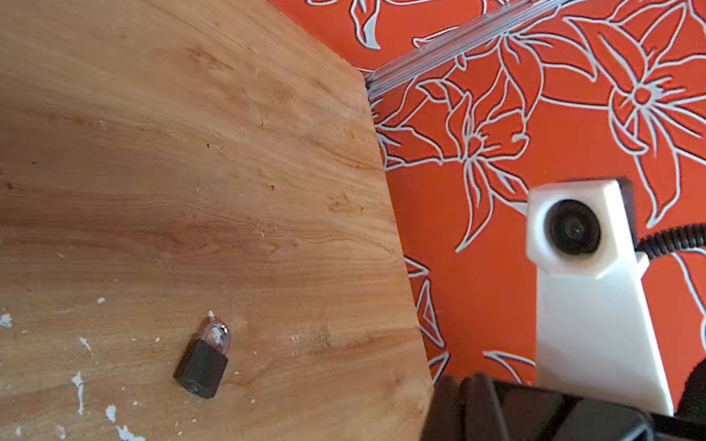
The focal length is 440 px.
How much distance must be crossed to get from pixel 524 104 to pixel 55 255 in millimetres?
661

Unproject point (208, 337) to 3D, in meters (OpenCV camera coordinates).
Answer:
(-0.109, 0.084, 0.412)

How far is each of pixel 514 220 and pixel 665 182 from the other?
0.247m

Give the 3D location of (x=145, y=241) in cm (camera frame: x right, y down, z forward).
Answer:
(-15.1, 1.1, 39.1)

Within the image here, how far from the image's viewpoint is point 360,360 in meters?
0.568

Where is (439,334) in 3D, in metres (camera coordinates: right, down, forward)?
(0.156, 0.183, 0.788)

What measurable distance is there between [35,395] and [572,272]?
30.5 cm

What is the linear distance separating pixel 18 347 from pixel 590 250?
317 millimetres

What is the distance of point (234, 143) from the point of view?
49.8 cm

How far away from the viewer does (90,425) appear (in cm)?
33.2

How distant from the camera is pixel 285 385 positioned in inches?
18.29

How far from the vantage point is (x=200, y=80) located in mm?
485

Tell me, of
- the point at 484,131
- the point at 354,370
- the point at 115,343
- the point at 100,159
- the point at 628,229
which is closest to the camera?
the point at 628,229

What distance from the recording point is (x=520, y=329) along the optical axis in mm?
708

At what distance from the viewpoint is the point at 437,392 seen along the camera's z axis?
91 mm

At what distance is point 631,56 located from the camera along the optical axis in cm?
63.1

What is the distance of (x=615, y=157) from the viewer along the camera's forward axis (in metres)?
0.635

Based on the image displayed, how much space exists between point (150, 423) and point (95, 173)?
0.550 feet

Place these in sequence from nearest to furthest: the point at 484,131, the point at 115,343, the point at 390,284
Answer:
the point at 115,343 < the point at 390,284 < the point at 484,131

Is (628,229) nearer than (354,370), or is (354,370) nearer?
(628,229)

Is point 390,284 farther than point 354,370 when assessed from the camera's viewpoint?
Yes

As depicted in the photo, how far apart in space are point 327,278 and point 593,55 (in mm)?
554

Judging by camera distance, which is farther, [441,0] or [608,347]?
[441,0]
